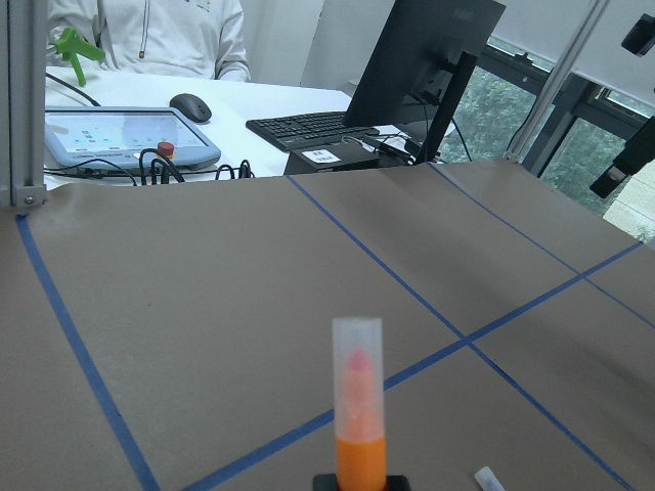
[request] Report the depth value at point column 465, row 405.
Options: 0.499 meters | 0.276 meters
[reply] 0.499 meters
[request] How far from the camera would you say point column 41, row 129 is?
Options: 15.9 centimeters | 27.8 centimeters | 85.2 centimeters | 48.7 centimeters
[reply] 48.7 centimeters
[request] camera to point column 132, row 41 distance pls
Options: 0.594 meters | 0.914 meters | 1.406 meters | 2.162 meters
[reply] 1.406 meters
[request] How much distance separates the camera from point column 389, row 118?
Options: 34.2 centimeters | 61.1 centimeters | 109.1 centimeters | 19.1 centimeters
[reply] 109.1 centimeters
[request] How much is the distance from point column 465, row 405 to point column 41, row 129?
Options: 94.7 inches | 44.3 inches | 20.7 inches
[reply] 20.7 inches
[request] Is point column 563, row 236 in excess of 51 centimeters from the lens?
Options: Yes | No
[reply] Yes
